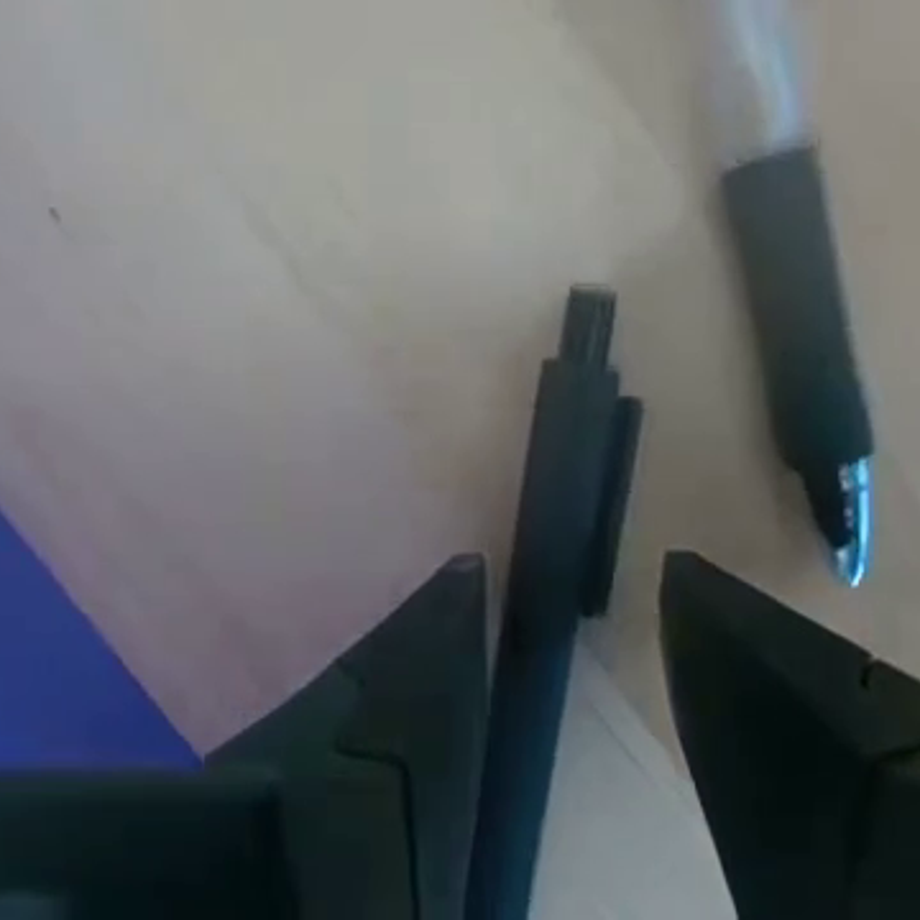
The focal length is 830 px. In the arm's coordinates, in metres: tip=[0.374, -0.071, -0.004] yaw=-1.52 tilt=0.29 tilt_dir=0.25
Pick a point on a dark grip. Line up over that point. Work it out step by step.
Dark grip: at (793, 305)
Going straight down, the gripper lands at: (570, 596)
Gap right in the picture: about 0.026 m
Gap up in the picture: about 0.037 m
Picture right, in the arm's axes = (cos(yaw), sin(yaw)) = (cos(-1.52), sin(-1.52)) = (0.051, -0.999)
Picture up, in the arm's axes = (-sin(yaw), cos(yaw)) = (0.999, 0.051)
Move = gap right * picture right + gap up * picture up = 0.026 * (0.051, -0.999) + 0.037 * (0.999, 0.051) = (0.038, -0.024) m
Goal = tip + move = (0.374, -0.071) + (0.038, -0.024) = (0.412, -0.095) m
Distance to move = sqrt(0.038^2 + (-0.024)^2) = 0.045 m
Lined up before the move (within 0.02 m)? 0.045 >= 0.02, so no
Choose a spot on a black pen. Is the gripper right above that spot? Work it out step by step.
Black pen: at (553, 486)
Going straight down, the gripper lands at: (570, 596)
Gap right in the picture: about -0.003 m
Gap up in the picture: about 0.015 m
Picture right, in the arm's axes = (cos(yaw), sin(yaw)) = (cos(-1.52), sin(-1.52)) = (0.051, -0.999)
Picture up, in the arm's axes = (-sin(yaw), cos(yaw)) = (0.999, 0.051)
Move = gap right * picture right + gap up * picture up = -0.003 * (0.051, -0.999) + 0.015 * (0.999, 0.051) = (0.015, 0.004) m
Goal = tip + move = (0.374, -0.071) + (0.015, 0.004) = (0.389, -0.067) m
Distance to move = sqrt(0.015^2 + 0.004^2) = 0.016 m
Lined up (within 0.02 m)? 0.016 < 0.02, so yes
